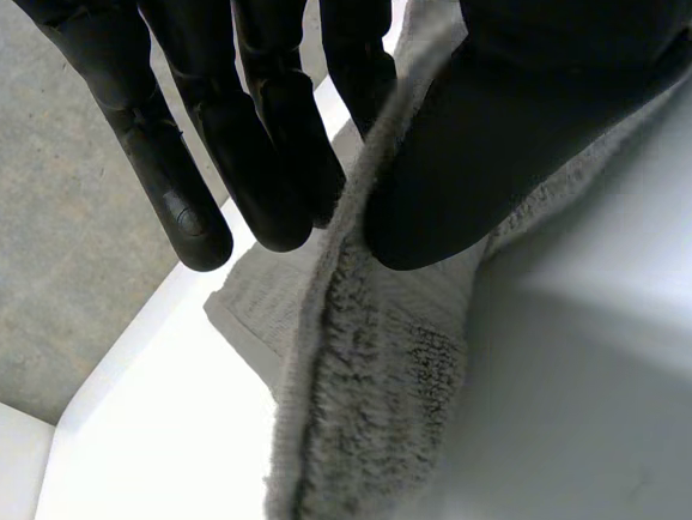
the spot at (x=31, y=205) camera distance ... 580 millimetres.
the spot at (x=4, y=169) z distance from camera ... 560 millimetres.
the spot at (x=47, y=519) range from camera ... 428 millimetres.
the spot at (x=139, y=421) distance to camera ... 423 millimetres.
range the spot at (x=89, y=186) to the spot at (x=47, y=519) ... 384 millimetres.
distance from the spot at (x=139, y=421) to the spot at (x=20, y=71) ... 442 millimetres.
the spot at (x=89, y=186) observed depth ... 603 millimetres.
